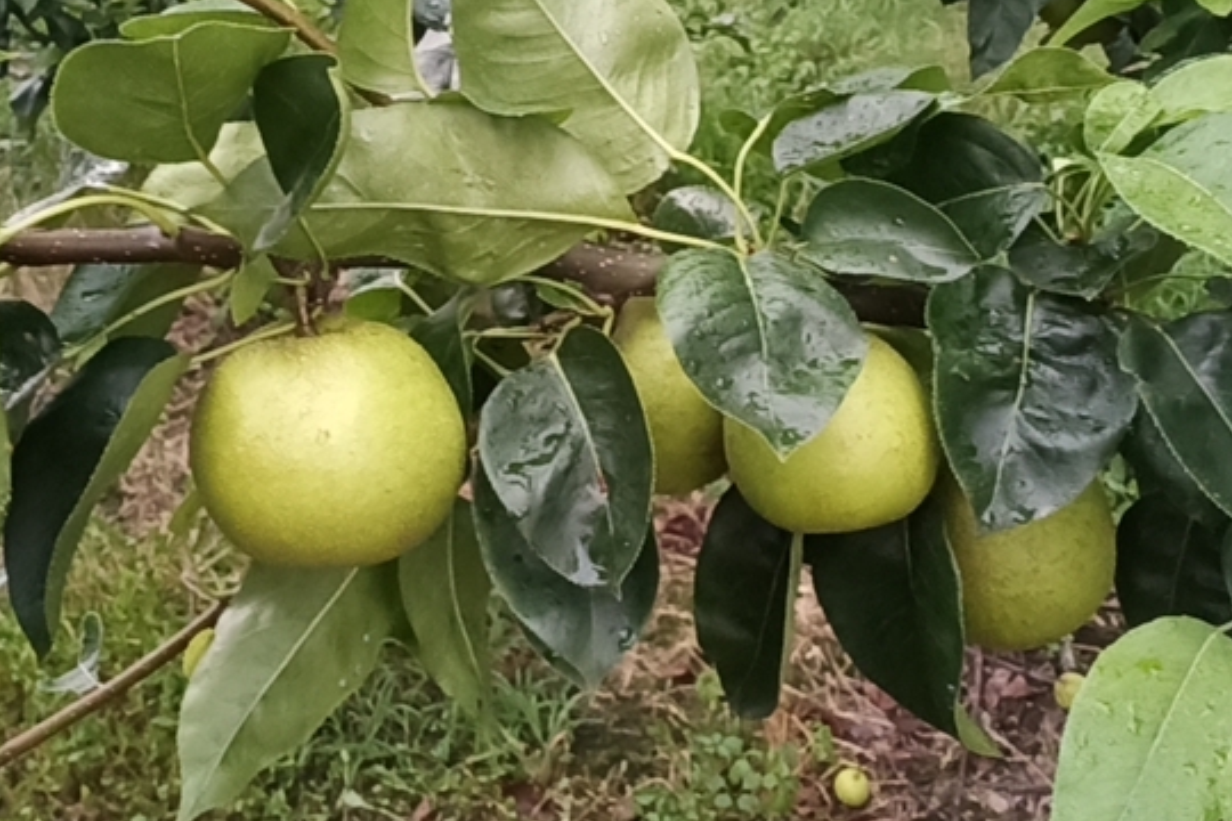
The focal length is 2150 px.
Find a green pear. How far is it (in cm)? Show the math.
Location: (329, 448)
Edge pixels: (192, 464), (464, 432)
Apparent span = sqrt((464 - 192)^2 + (464 - 432)^2) = 274 px
Physical span ≈ 7.7 cm
Depth = focal length * physical span / apparent span = 2150 * 7.7 / 274 = 60.4 cm
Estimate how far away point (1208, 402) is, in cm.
61.0
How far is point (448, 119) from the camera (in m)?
0.610
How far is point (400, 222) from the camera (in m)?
0.613
